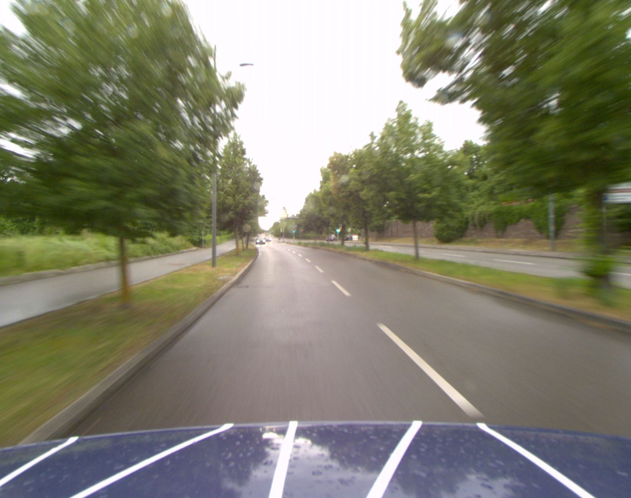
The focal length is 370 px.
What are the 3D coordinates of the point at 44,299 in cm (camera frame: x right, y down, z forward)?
(-658, 123, 852)

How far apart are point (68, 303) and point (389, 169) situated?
12751 millimetres

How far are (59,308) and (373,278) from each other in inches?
371

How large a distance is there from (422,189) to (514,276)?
4.78 meters

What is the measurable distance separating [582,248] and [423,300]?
3.35 m

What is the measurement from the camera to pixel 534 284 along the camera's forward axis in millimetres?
9684

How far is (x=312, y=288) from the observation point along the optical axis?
11320mm

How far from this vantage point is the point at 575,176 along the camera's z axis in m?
7.40

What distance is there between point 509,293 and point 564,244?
72.1 feet

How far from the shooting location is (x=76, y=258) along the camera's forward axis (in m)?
14.0

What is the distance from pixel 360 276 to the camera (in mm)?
13871

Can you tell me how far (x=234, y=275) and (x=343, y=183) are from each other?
1297cm

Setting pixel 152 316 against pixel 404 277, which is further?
pixel 404 277

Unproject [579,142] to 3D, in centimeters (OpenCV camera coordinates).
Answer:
(440, -180, 638)

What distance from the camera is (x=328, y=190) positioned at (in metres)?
29.4

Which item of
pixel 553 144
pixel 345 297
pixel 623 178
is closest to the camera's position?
pixel 553 144

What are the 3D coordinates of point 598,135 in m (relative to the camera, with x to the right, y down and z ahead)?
(4.65, -1.89, 6.31)

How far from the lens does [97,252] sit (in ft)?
53.1

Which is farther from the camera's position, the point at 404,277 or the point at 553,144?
the point at 404,277

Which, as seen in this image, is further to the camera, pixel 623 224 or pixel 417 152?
pixel 623 224

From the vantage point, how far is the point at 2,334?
5669 mm

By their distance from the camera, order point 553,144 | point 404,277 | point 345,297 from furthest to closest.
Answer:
point 404,277 → point 345,297 → point 553,144

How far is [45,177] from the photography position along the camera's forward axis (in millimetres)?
5302
